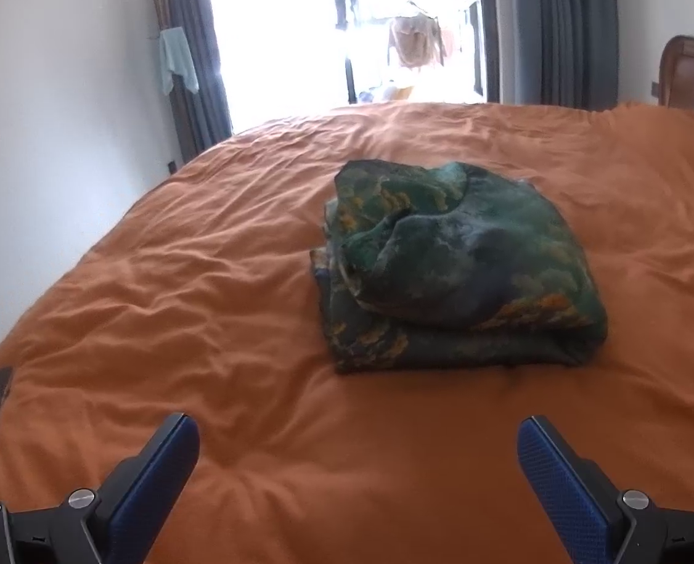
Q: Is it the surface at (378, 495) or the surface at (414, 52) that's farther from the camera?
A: the surface at (414, 52)
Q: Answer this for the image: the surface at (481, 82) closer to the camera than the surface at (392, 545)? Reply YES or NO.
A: NO
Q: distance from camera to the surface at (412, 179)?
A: That's 36.2 centimeters.
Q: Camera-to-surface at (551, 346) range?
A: Roughly 26.6 centimeters.
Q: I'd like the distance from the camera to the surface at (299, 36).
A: Around 236.3 centimeters.
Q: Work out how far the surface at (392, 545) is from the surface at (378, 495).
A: Roughly 3.5 centimeters in a straight line.
